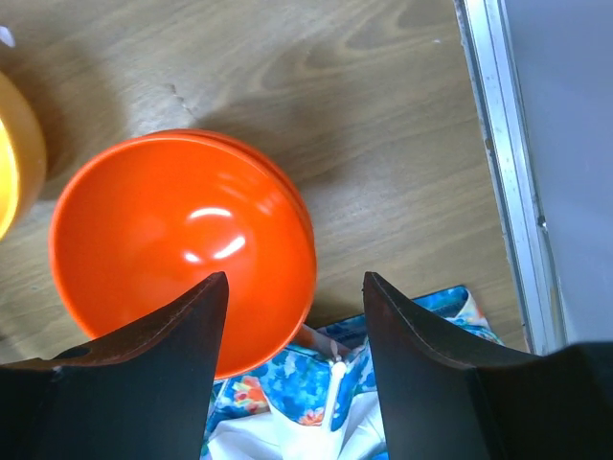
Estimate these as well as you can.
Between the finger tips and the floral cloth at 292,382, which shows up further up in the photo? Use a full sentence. The finger tips are further up in the photo.
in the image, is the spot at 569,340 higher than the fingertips No.
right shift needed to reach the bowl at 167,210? No.
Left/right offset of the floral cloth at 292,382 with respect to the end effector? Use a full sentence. Seen from the wrist camera, the floral cloth at 292,382 is offset from the fingertips by 0.4cm to the left.
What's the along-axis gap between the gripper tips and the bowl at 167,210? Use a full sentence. Measured along the approach axis, the fingertips are short of the bowl at 167,210 by 5.2cm.
